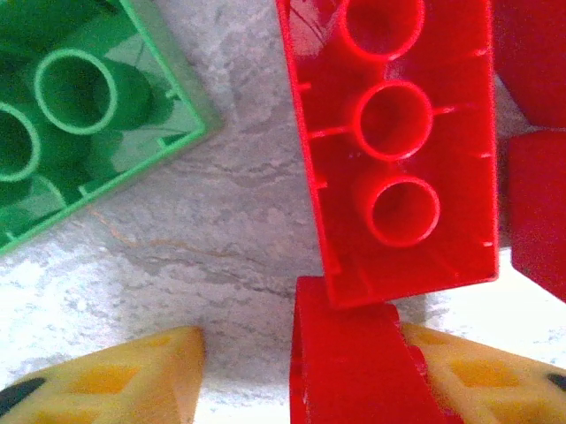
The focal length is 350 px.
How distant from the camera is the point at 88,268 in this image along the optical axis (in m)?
0.087

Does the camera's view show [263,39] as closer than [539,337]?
Yes

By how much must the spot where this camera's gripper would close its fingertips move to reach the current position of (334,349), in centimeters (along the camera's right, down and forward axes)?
(0.7, -1.2, -3.5)

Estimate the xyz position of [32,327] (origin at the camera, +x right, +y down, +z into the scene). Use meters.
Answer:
(-0.068, 0.030, 0.091)

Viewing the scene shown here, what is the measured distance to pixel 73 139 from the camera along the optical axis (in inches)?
2.64

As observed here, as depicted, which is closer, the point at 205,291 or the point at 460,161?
the point at 460,161

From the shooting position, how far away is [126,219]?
0.083m

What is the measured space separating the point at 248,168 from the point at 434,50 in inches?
1.76

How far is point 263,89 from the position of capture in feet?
0.248

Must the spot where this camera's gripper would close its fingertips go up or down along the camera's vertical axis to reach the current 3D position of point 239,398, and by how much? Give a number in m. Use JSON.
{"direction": "down", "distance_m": 0.018}

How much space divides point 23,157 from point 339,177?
0.209 feet

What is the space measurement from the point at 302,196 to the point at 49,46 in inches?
2.37

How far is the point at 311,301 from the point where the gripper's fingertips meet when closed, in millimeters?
26

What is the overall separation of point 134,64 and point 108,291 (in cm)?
5.6

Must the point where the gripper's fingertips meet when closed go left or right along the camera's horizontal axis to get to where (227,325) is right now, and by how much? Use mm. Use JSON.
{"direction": "left", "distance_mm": 17}

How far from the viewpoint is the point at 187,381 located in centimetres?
8.0

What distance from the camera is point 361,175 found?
0.076 meters

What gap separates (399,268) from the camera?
0.240 ft

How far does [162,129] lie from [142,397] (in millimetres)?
53

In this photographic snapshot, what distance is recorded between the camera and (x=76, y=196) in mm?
68

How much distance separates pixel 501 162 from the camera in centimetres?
7.9

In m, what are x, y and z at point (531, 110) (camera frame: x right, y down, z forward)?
(0.052, -0.022, 0.073)

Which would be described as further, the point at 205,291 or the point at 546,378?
the point at 205,291

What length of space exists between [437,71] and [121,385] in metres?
0.090

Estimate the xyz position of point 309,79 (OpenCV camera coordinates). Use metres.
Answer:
(0.005, -0.028, 0.073)
